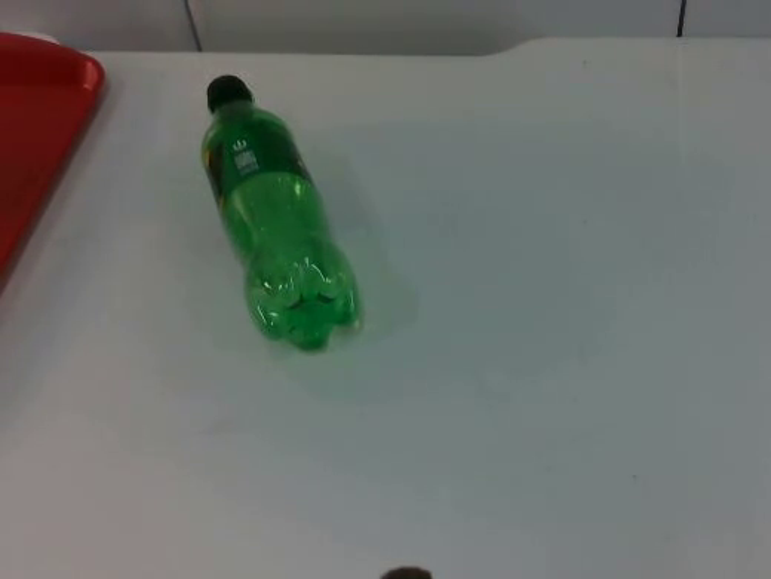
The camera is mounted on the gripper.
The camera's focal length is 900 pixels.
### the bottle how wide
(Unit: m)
~0.058 meters

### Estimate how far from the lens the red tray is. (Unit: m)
~0.705 meters

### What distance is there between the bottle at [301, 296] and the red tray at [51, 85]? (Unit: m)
~0.358 meters

